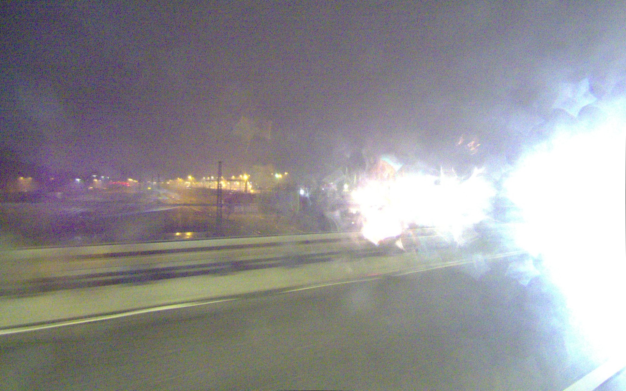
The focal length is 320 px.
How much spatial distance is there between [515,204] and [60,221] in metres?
19.8

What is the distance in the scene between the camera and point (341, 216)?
10.5 m

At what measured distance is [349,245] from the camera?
6848 mm

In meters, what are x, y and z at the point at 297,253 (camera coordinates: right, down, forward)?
(-0.41, 1.23, 7.36)

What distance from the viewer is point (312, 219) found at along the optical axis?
9.82 metres

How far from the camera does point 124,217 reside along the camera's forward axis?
7173 millimetres

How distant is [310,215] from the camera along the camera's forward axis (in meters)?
9.85

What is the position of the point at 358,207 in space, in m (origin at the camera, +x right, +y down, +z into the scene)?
(1.46, 0.31, 10.80)

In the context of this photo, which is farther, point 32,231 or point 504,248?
point 504,248

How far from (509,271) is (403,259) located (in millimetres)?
2201

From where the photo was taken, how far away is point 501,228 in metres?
10.2

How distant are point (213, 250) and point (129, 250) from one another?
1208 millimetres

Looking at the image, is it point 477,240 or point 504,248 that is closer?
point 504,248

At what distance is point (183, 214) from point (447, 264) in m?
6.35

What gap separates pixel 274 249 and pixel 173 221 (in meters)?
3.27

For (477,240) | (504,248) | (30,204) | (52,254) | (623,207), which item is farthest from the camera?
(623,207)

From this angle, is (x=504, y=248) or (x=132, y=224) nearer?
(x=132, y=224)

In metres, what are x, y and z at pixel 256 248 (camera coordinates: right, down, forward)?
(-1.04, 0.86, 5.65)

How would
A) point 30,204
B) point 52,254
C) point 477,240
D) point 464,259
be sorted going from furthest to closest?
point 477,240
point 464,259
point 30,204
point 52,254

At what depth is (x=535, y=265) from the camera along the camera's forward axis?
7.41 meters

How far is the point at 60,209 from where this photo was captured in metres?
6.60

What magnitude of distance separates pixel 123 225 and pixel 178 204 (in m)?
1.24

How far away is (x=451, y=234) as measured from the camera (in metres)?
8.71
